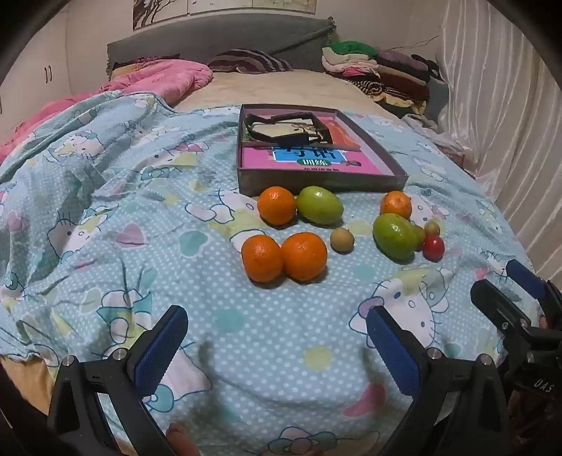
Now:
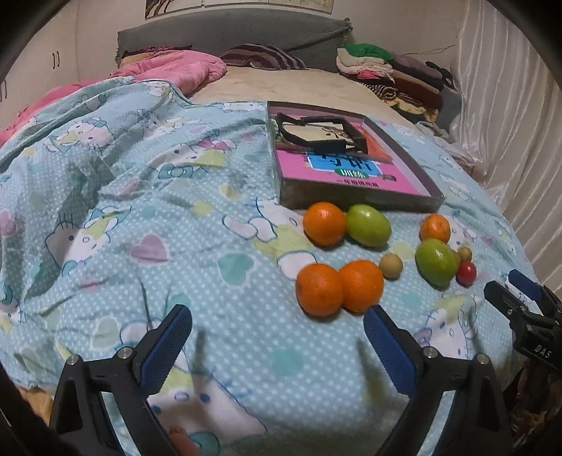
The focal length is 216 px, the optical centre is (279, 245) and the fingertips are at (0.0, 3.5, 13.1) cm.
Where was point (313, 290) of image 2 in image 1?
[250, 256]
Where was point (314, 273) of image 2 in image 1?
[253, 242]
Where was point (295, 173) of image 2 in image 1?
[255, 165]
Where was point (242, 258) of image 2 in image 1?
[198, 235]
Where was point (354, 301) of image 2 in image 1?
[296, 269]
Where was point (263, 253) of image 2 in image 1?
[216, 231]
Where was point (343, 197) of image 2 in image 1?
[302, 183]
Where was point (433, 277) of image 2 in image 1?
[391, 250]
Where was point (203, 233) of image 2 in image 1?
[171, 219]
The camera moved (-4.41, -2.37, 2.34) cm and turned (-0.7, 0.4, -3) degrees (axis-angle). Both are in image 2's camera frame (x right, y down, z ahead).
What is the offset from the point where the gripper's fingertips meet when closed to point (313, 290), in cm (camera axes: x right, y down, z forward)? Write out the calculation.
In image 1: (250, 256)
Lens distortion: small
Without the rotation = (250, 256) rotated by (0.7, -0.4, 3) degrees = (248, 252)
Parallax in x = 248 − 313 = -65 px
Pixels from centre = 248 − 279 = -31 px
Depth = (focal length × move right − pixels from centre × move ahead) / parallax = (216 × (-4.41) − (-31) × 2.34) / (-65) = (-952.56 − (-72.54)) / (-65) = -880.02 / (-65) = 13.5 cm
Right of the camera = (x − centre x) × depth / focal length = (313 − 279) × 13.5 / 216 = 2.1 cm
Down from the camera = (y − centre y) × depth / focal length = (290 − 245) × 13.5 / 216 = 2.8 cm
From the fingertips = (right, down, depth) − fingertips = (2.1, 2.8, 13.5) − (0.0, 3.5, 13.1) = (2.1, -0.7, 0.4) cm
If I closed now, would that point be between the fingertips? maybe
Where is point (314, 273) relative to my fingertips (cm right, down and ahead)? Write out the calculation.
In image 1: (253, 242)
Lens distortion: small
Without the rotation = (253, 242) rotated by (0.7, -0.4, 3) degrees = (252, 238)
Parallax in x = 252 − 314 = -62 px
Pixels from centre = 252 − 279 = -27 px
Depth = (focal length × move right − pixels from centre × move ahead) / parallax = (216 × (-4.41) − (-27) × 2.34) / (-62) = (-952.56 − (-63.18)) / (-62) = -889.38 / (-62) = 14.3 cm
Right of the camera = (x − centre x) × depth / focal length = (314 − 279) × 14.3 / 216 = 2.3 cm
Down from the camera = (y − centre y) × depth / focal length = (273 − 245) × 14.3 / 216 = 1.9 cm
From the fingertips = (right, down, depth) − fingertips = (2.3, 1.9, 14.3) − (0.0, 3.5, 13.1) = (2.3, -1.6, 1.2) cm
If I closed now, would that point be between the fingertips? no
